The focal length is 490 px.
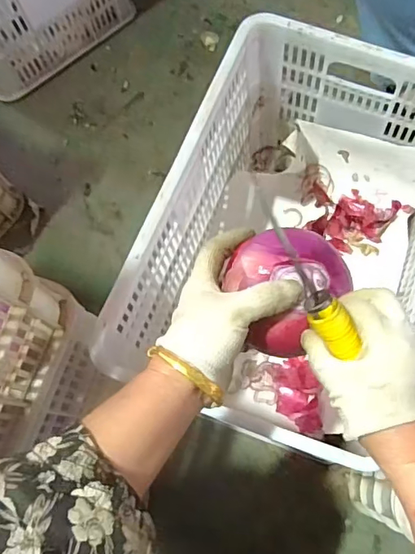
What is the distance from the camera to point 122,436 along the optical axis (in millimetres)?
315

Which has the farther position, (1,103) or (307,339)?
(1,103)

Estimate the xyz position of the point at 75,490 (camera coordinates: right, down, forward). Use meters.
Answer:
(-0.072, 0.119, 0.276)

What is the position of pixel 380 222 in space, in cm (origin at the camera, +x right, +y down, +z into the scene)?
(30.6, -9.6, 83.6)

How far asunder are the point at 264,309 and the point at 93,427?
136 millimetres

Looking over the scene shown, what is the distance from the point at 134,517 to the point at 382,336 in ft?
0.622

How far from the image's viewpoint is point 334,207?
86.2 centimetres

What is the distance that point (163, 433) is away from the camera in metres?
0.327

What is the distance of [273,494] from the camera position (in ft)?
2.431

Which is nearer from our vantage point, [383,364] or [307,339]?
[383,364]

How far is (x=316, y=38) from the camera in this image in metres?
0.667

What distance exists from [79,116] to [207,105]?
0.468 meters

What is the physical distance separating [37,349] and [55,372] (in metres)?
0.032

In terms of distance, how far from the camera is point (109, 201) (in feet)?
3.101

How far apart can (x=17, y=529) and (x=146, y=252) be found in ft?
1.167

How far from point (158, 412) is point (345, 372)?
13.0 centimetres

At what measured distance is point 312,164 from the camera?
87.1cm

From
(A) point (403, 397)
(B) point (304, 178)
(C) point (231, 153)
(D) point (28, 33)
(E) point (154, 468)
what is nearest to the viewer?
(A) point (403, 397)

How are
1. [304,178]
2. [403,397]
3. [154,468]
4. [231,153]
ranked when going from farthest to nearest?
[304,178]
[231,153]
[154,468]
[403,397]

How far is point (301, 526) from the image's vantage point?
721 millimetres

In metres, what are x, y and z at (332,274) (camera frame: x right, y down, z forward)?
(0.102, -0.002, 0.387)

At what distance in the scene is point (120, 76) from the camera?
105.1 centimetres

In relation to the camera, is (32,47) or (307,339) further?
(32,47)
